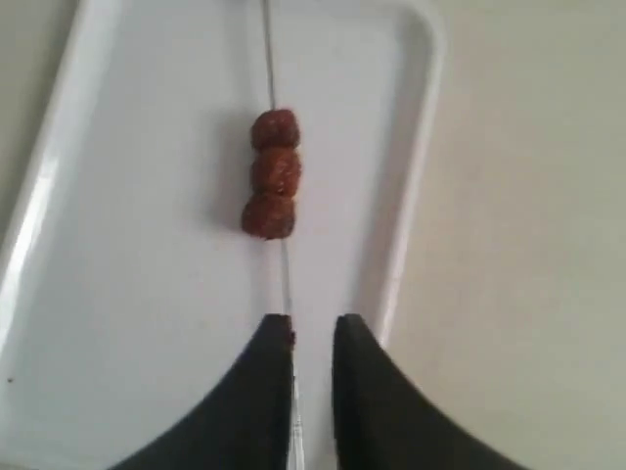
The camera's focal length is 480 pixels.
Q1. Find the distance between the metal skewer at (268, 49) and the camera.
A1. The depth is 27.3 centimeters.

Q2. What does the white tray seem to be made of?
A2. Probably smooth plastic

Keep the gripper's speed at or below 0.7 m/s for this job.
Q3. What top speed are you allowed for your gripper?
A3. 0.7 m/s

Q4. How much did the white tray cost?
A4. I can't tell the tray's price from this photo.

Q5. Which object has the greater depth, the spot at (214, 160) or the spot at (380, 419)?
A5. Probably the spot at (214, 160).

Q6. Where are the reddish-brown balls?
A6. They are threaded on a thin stick above the white tray.

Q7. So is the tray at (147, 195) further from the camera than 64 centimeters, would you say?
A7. no

